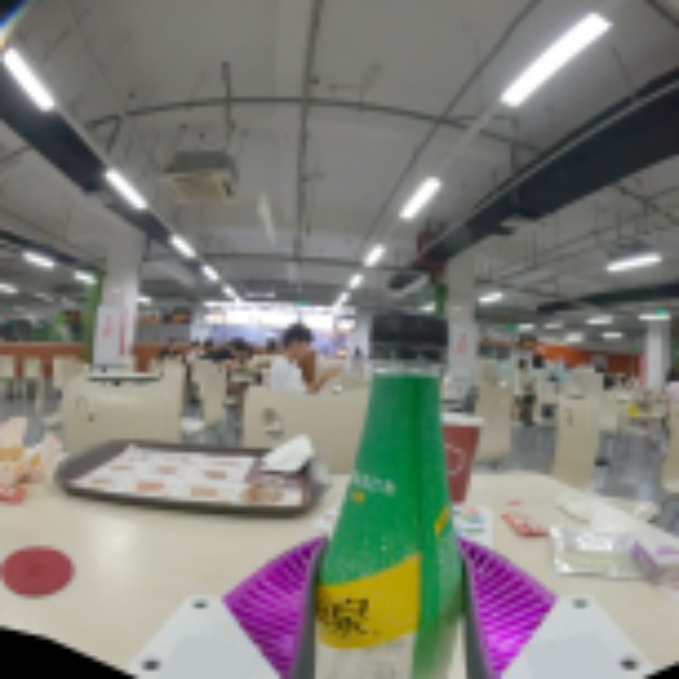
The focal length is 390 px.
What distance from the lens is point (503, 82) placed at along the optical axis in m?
2.606

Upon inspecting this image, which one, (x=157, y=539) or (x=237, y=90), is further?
(x=237, y=90)

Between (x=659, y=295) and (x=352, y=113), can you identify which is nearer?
(x=352, y=113)

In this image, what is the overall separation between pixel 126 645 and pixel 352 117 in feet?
13.866

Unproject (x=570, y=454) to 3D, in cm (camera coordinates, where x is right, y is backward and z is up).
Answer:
(94.5, -134.2, -45.5)

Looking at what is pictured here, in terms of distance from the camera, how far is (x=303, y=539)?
14.79 inches

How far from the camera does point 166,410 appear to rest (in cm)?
83.1

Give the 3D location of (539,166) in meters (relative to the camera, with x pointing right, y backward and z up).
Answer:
(1.921, -3.279, 1.852)

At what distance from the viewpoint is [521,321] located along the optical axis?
282.17 inches

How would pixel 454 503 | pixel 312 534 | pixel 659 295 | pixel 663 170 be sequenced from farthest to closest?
pixel 659 295
pixel 663 170
pixel 454 503
pixel 312 534

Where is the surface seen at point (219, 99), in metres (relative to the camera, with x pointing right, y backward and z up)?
(-1.276, -3.173, 2.440)

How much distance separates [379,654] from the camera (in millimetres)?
85

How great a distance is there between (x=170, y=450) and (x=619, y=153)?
12.269ft

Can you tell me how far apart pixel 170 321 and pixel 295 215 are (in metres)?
3.242

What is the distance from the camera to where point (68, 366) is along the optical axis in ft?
6.983

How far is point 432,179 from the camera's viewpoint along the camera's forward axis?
11.511 feet

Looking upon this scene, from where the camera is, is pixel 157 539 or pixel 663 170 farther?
pixel 663 170

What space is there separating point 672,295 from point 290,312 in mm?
7446

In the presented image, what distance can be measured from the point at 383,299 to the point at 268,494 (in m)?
7.577

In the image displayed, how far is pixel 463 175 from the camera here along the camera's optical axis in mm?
4434

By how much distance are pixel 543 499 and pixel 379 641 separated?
0.542 m

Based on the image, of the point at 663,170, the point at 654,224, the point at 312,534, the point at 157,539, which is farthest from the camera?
the point at 654,224

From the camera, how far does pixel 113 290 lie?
19.855 feet
